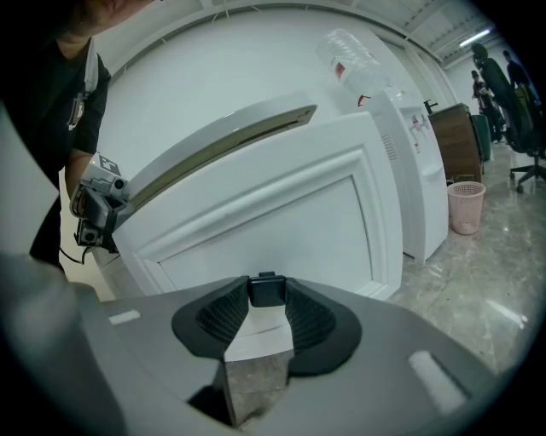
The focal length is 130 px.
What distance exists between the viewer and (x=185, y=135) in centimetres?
67.8

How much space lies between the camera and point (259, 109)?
0.728ft

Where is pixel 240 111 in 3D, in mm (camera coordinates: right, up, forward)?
(-62, 216, 221)

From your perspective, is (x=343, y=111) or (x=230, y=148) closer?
(x=230, y=148)

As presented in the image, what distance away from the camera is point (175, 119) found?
653mm

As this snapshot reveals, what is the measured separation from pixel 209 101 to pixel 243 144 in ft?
2.538

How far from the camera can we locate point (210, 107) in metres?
0.658

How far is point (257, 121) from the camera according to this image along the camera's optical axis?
22.6 cm

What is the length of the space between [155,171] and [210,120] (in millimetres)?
685

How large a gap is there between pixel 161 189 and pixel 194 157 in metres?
0.139

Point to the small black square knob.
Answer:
[266,291]

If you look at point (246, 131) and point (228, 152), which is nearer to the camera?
point (246, 131)

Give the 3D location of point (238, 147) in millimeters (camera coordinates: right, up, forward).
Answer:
(-76, 163, 285)

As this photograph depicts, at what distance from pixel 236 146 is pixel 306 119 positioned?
0.626 feet

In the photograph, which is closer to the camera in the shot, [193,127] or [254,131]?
[254,131]

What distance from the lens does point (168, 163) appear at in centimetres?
22.9

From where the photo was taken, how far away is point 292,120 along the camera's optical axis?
263mm

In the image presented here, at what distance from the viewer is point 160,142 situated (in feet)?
2.200
